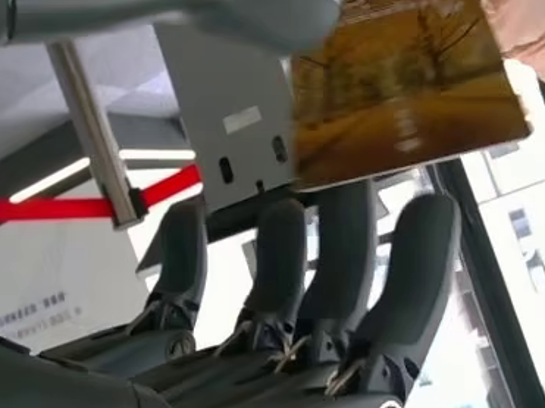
The camera is separated from the surface at <109, 308> by 3.08 m.
The camera is separated from the surface at <81, 93> by 1.49 m.
The estimated distance from the surface at <109, 308> to the surface at <212, 140> is 2.15 m.
The real-world distance between the surface at <159, 134> and the surface at <81, 93> is approximately 2.29 m.
The estimated depth of the surface at <525, 404> from the camera is 3.16 m.
The surface at <488, 286> and the surface at <511, 264> sit about 0.17 m from each other.
The z-distance from the camera to the surface at <212, 140> is 1.14 m.
